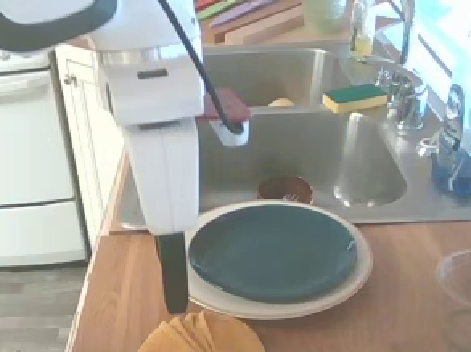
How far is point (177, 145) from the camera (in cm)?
43.7
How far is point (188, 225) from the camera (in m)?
0.454
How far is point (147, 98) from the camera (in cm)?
43.4
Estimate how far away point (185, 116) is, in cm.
43.4
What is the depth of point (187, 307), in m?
0.538
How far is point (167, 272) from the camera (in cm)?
51.6
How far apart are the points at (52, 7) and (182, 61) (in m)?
0.104
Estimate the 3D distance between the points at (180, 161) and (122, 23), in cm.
10.9
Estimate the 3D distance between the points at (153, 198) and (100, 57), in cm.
12.2
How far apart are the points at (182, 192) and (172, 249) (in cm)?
7.5
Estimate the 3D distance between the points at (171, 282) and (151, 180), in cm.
11.5
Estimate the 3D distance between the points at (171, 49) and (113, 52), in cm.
4.3
